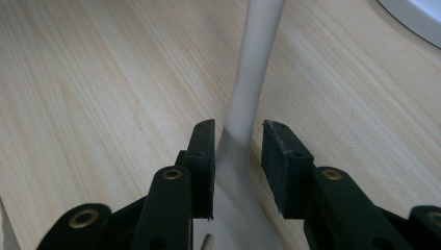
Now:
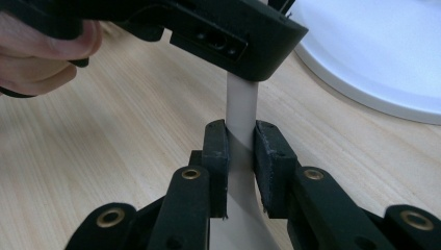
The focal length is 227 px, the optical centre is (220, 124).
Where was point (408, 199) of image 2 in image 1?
out of view
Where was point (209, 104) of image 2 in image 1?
[232, 21]
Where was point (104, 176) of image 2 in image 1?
[103, 91]
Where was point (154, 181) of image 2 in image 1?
[159, 103]
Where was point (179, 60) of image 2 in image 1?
out of view
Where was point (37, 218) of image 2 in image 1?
[30, 126]
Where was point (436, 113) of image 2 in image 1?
out of view
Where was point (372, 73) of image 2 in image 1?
out of view
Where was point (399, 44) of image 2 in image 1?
out of view
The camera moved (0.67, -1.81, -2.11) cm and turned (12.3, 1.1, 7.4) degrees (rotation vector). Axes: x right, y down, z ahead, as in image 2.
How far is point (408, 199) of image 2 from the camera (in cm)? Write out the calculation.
In image 1: out of view, so can't triangulate
Depth ~ 12.9 cm
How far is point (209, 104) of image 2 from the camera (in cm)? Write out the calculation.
In image 1: (232, 21)
Lens distortion: small
Without the rotation = (232, 21) rotated by (-12.3, -1.1, -7.4) degrees = (218, 75)
Parallax in y = 75 - 104 = -29 px
Pixels from centre = 75 - 124 = -49 px
Depth = (focal length * move down - pixels from centre * move ahead) / parallax = (227 * (-1.81) - (-49) * (-2.11)) / (-29) = (-410.87 - 103.39) / (-29) = -514.26 / (-29) = 17.7 cm
